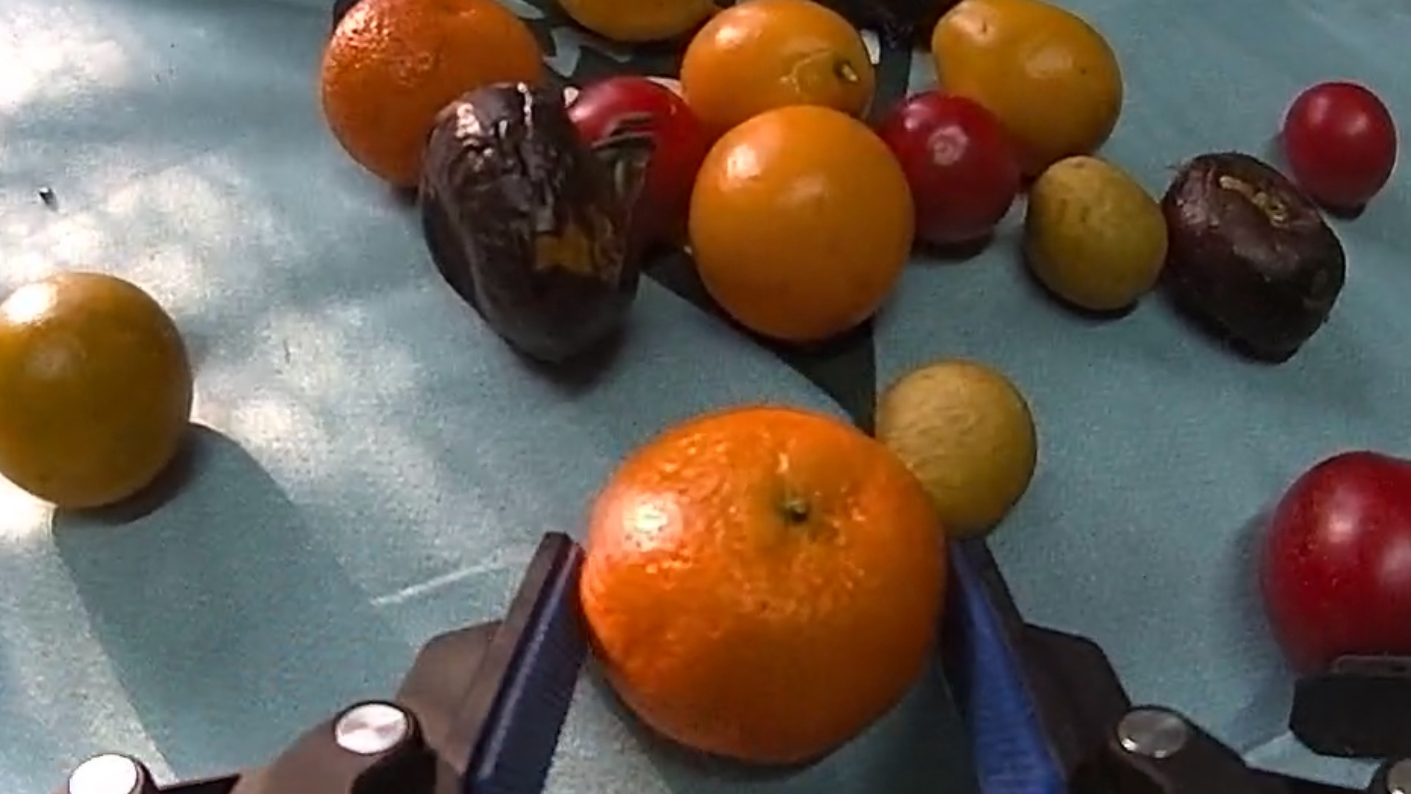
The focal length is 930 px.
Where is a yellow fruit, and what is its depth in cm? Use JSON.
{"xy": [964, 431], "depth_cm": 12.8}
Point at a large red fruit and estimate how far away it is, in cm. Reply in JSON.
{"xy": [1376, 561], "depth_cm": 10.7}
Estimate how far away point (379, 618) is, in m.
0.123
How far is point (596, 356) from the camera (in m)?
0.154
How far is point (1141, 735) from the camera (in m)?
0.075
